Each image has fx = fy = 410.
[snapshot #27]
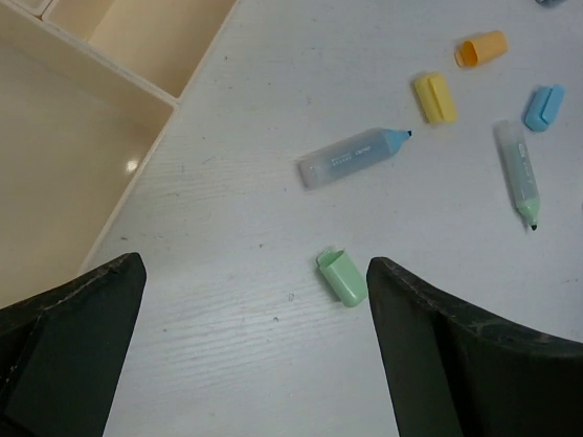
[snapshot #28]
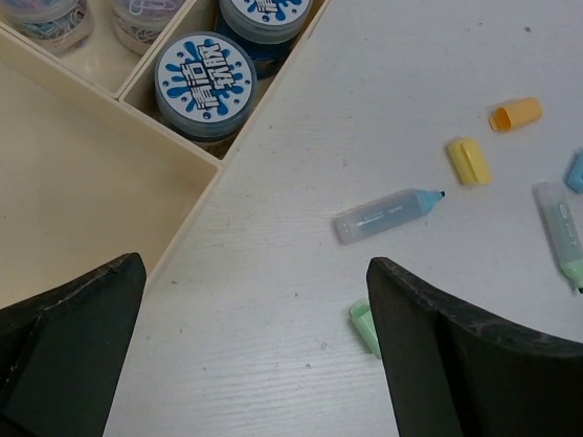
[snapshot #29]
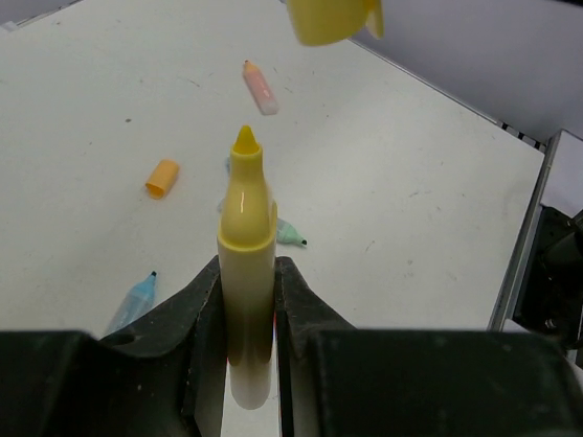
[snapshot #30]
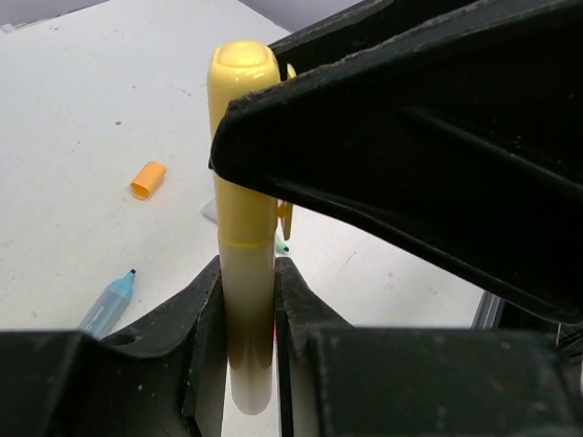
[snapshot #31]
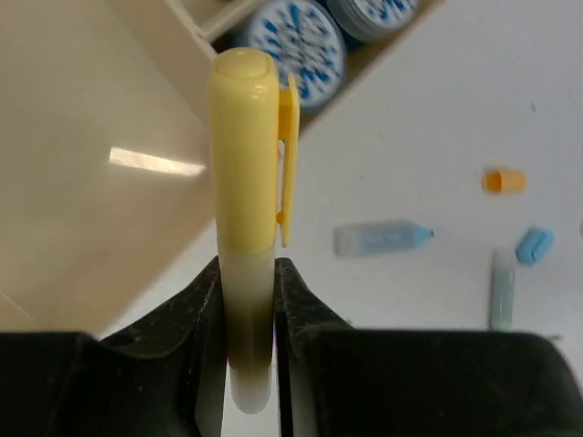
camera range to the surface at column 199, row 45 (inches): 7.9
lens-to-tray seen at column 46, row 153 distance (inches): 8.9
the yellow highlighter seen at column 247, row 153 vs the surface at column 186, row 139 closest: yellow highlighter seen at column 247, row 153
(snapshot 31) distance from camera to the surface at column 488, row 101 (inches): 16.7
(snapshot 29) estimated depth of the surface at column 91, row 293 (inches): 14.7
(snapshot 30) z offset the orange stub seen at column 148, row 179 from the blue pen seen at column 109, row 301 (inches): 3.3
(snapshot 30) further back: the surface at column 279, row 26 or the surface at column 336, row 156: surface at column 279, row 26
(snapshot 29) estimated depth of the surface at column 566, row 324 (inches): 18.9
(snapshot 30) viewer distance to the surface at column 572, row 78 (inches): 2.7
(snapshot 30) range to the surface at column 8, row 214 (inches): 15.2
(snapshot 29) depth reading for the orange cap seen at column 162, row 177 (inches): 17.3
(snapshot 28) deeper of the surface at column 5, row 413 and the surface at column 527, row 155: surface at column 527, row 155
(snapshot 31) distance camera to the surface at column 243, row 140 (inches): 3.1
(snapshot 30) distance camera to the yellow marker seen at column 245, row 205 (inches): 3.5
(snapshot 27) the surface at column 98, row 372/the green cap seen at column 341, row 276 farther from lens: green cap seen at column 341, row 276
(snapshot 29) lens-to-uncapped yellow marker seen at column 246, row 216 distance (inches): 3.7
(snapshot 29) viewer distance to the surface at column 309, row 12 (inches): 3.1
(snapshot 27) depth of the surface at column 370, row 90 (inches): 13.4
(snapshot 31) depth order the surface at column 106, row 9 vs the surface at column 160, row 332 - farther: surface at column 106, row 9
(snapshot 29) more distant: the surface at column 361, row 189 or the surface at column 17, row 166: surface at column 361, row 189
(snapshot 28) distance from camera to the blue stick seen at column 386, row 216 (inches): 13.5
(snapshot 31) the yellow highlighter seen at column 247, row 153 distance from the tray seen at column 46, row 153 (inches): 7.8
